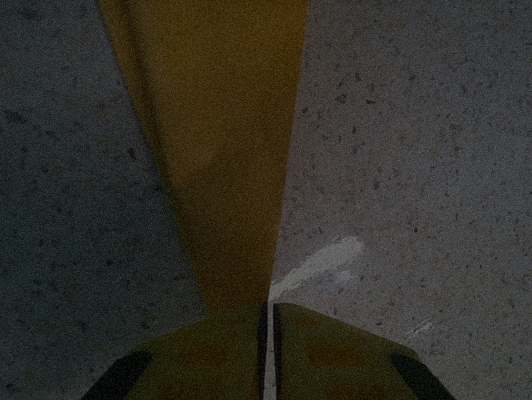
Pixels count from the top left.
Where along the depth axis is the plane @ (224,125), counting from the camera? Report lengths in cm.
10.1 cm.
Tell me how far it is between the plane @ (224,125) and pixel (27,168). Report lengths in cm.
5.6 cm.
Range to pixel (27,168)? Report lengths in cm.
8.6 cm.
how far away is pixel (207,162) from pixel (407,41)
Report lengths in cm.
8.7 cm.
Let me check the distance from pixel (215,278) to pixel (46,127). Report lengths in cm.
6.5 cm.
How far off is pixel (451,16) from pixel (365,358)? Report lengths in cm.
13.0 cm.
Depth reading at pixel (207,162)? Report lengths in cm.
10.0 cm.
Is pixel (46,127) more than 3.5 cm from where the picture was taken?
Yes.
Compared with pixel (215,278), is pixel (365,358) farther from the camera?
No.
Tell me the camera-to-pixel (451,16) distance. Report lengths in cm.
12.4 cm.
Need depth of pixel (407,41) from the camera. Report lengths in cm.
12.0 cm.
